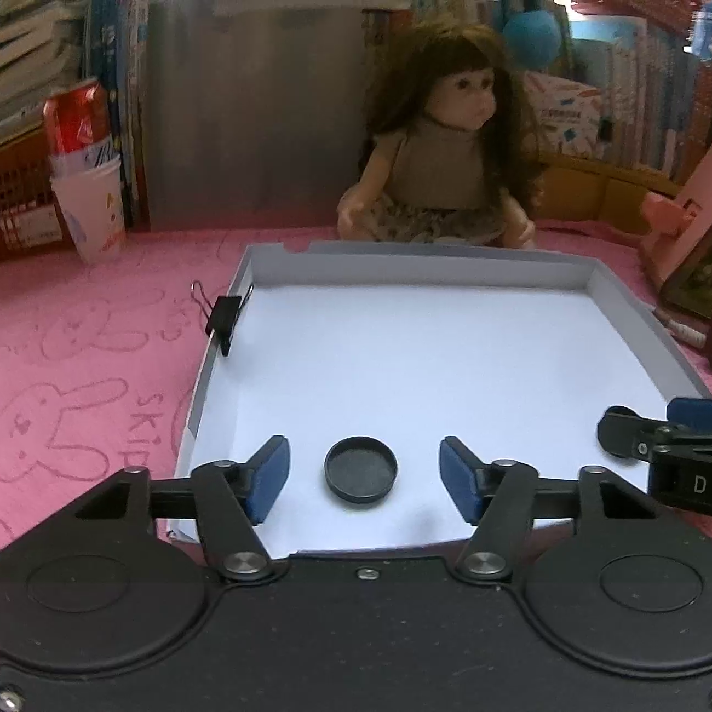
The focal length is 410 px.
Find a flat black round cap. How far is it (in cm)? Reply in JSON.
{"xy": [361, 475], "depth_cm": 18.4}
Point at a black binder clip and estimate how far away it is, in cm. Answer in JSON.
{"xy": [225, 323], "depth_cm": 21.8}
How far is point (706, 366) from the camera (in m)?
0.27
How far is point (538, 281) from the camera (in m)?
0.33
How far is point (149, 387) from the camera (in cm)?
22.3
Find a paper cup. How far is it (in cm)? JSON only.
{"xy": [86, 179], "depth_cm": 28.5}
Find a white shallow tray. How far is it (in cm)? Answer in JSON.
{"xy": [424, 263], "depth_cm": 31.3}
